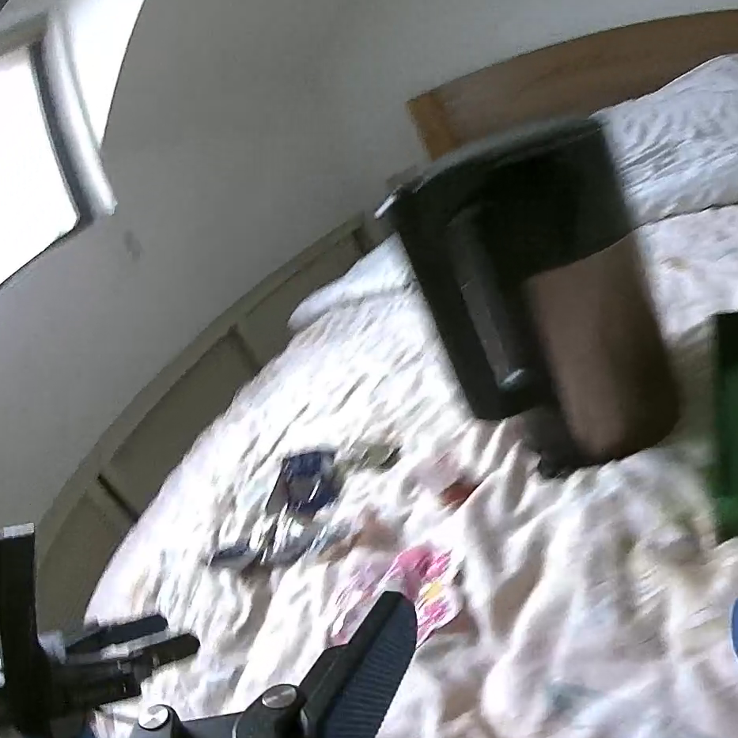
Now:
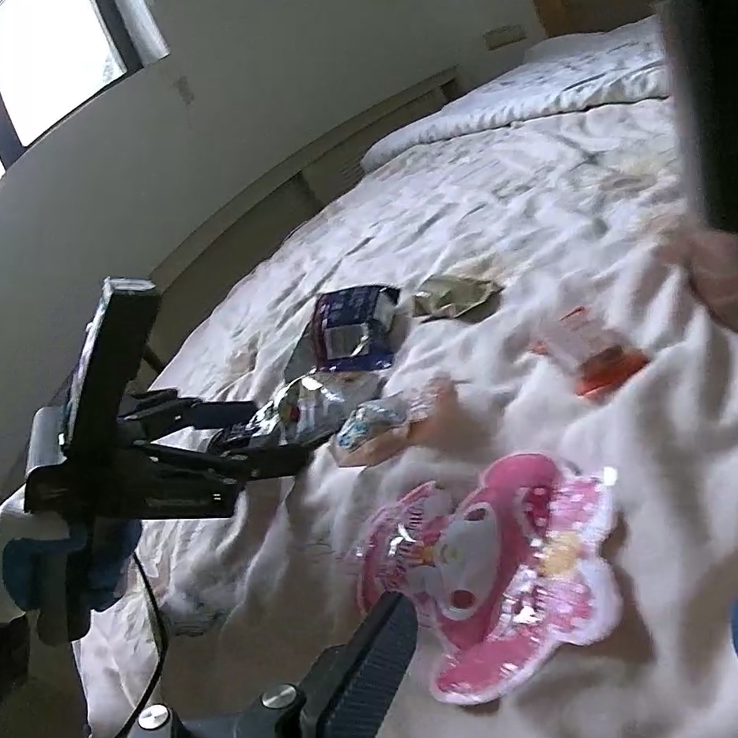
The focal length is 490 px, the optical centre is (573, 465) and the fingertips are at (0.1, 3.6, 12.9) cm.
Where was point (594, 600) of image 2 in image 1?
[449, 606]
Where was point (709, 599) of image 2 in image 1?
[504, 598]
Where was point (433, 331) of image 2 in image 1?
[361, 478]
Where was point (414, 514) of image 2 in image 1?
[358, 585]
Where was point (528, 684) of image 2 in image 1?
[419, 650]
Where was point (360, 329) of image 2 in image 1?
[313, 480]
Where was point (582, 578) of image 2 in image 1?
[444, 597]
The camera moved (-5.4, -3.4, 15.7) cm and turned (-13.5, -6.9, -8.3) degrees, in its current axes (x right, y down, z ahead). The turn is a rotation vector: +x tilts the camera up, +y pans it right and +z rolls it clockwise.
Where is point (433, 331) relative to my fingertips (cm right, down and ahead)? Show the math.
Same point in image 1: (361, 478)
Lens distortion: small
With the camera's turn undone = (361, 478) rotated by (13.5, 6.9, 8.3) degrees = (432, 337)
Parallax in y = 337 - 331 = 6 px, too small to triangulate
Depth by eye ≈ 28.2 cm
Right of the camera ≈ -8.5 cm
Down from the camera ≈ -8.2 cm
From the fingertips = (right, down, depth) - fingertips = (-8.5, -8.2, 28.2) - (0.1, 3.6, 12.9) = (-8.6, -11.8, 15.3) cm
Between the fingers? no
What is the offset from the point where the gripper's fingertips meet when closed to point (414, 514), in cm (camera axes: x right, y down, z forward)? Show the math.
Same point in image 1: (358, 585)
Lens distortion: too large to triangulate
Depth by eye ≈ 19.2 cm
Right of the camera ≈ -6.5 cm
Down from the camera ≈ 2.0 cm
From the fingertips = (right, down, depth) - fingertips = (-6.5, 2.0, 19.2) - (0.1, 3.6, 12.9) = (-6.6, -1.6, 6.3) cm
Between the fingers? no
